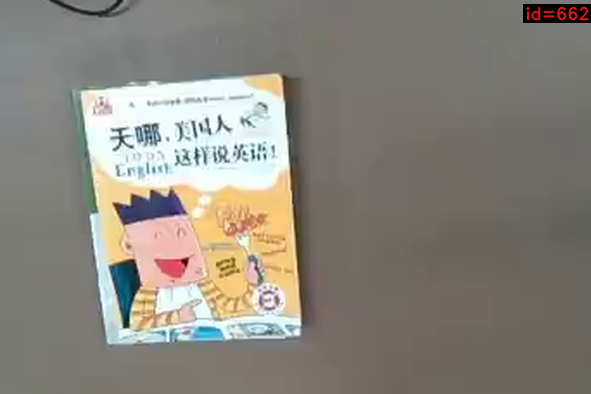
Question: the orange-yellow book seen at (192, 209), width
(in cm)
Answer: 18.1 centimeters

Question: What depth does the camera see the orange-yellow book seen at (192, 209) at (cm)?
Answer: 59.3 centimeters

